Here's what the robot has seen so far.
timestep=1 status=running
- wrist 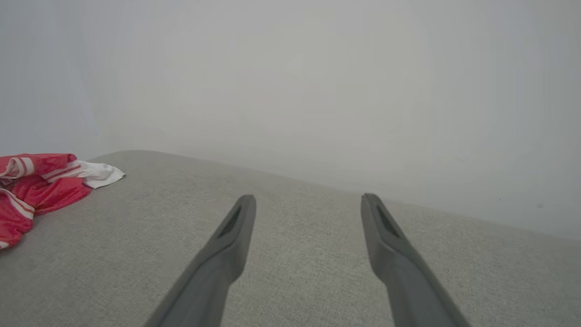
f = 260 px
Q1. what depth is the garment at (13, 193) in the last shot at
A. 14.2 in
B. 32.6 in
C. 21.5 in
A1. A.

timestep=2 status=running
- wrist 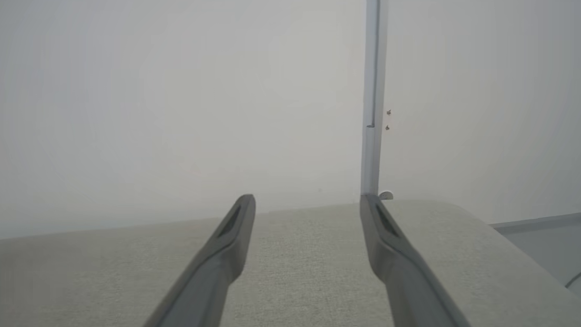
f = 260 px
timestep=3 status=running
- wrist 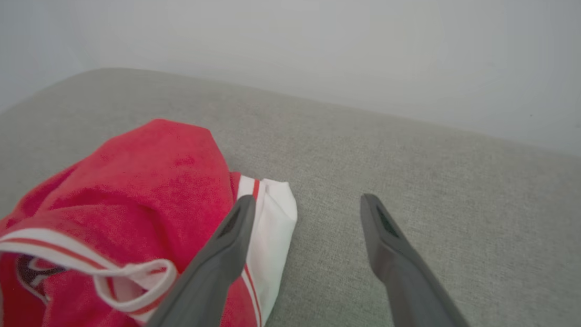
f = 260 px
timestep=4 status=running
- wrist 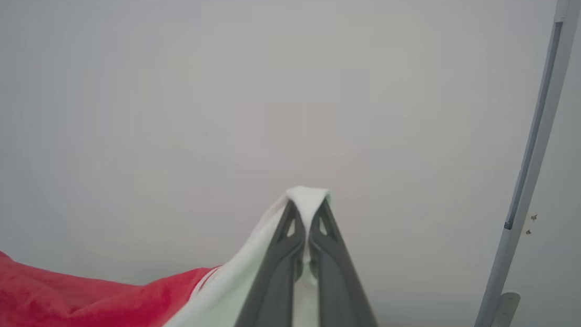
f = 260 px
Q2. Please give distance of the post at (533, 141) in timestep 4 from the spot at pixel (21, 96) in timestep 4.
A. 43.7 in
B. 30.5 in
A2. A.

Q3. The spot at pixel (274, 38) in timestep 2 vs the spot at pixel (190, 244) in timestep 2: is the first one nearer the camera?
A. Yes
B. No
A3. B.

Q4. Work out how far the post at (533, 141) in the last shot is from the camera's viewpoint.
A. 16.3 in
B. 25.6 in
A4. A.

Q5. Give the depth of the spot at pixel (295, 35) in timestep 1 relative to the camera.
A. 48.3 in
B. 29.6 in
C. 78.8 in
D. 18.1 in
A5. D.

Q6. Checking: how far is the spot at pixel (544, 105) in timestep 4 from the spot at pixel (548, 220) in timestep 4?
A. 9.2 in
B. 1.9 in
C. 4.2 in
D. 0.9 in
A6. A.

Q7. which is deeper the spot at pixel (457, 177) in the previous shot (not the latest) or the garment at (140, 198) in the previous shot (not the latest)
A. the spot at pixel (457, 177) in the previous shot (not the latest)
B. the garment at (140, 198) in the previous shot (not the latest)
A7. A.

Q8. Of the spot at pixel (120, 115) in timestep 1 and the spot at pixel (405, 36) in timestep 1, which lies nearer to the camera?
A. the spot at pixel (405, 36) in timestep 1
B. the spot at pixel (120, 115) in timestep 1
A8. A.

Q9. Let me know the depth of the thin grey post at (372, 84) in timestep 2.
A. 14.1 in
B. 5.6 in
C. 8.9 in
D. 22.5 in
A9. D.

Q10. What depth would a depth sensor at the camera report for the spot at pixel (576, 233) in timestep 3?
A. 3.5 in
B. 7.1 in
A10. B.

